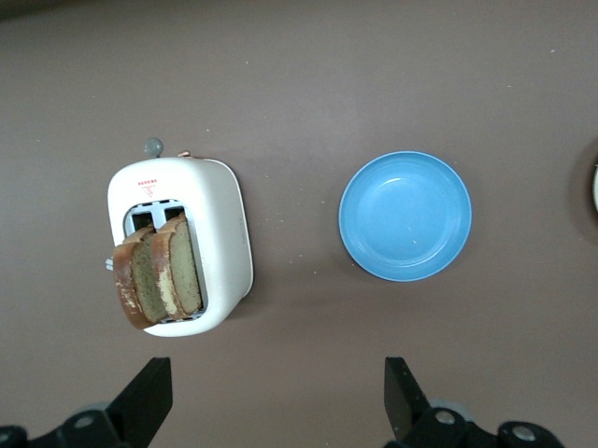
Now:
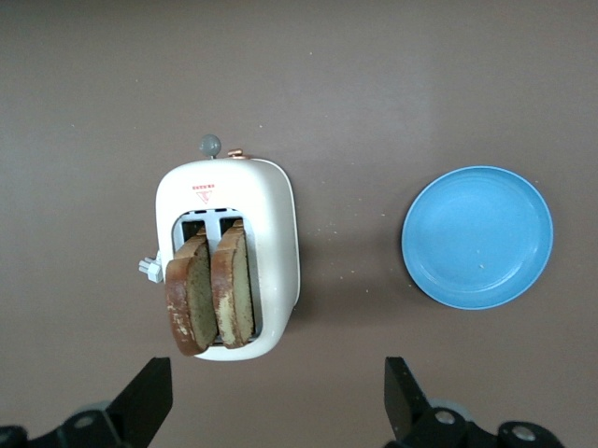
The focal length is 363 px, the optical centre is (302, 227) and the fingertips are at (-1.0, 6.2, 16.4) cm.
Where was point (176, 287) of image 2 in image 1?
[122, 267]
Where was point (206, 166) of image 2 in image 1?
[149, 164]
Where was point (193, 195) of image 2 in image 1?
[139, 190]
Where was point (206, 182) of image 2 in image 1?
[150, 178]
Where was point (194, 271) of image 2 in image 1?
[141, 254]
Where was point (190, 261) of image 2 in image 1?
[135, 245]
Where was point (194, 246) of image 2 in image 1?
[141, 233]
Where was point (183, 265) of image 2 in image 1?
[128, 248]
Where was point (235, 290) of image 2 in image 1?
[174, 266]
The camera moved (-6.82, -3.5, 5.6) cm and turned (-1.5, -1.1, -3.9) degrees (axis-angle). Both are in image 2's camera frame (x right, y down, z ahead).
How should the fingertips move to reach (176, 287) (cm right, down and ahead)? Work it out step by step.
Match in image 1: (122, 267)
Lens distortion: small
Corrected for the turn = (122, 267) rotated by (1.5, 1.1, 3.9) degrees = (129, 245)
Disparity in x = 129 - 176 = -47 px
Pixels from centre = 129 - 302 = -173 px
Depth = (focal length × move right - pixels from centre × move ahead) / disparity = (363 × (-6.82) - (-173) × 5.6) / (-47) = (-2475.66 - (-968.8)) / (-47) = -1506.86 / (-47) = 32.1 cm
Right of the camera = (x - centre x) × depth / focal length = (176 - 302) × 32.1 / 363 = -11.1 cm
Down from the camera = (y - centre y) × depth / focal length = (287 - 227) × 32.1 / 363 = 5.3 cm
From the fingertips = (right, down, depth) - fingertips = (-11.1, 5.3, 32.1) - (-1.0, 6.2, 16.4) = (-10.1, -0.9, 15.7) cm
Is that point where the fingertips would close? no
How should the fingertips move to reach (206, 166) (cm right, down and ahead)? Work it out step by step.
Match in image 1: (149, 164)
Lens distortion: small
Corrected for the turn = (149, 164) rotated by (1.5, 1.1, 3.9) degrees = (161, 145)
Disparity in x = 161 - 206 = -45 px
Pixels from centre = 161 - 302 = -141 px
Depth = (focal length × move right - pixels from centre × move ahead) / disparity = (363 × (-6.82) - (-141) × 5.6) / (-45) = (-2475.66 - (-789.6)) / (-45) = -1686.06 / (-45) = 37.5 cm
Right of the camera = (x - centre x) × depth / focal length = (206 - 302) × 37.5 / 363 = -9.9 cm
Down from the camera = (y - centre y) × depth / focal length = (166 - 227) × 37.5 / 363 = -6.3 cm
From the fingertips = (right, down, depth) - fingertips = (-9.9, -6.3, 37.5) - (-1.0, 6.2, 16.4) = (-8.9, -12.5, 21.1) cm
Is that point where the fingertips would close? no
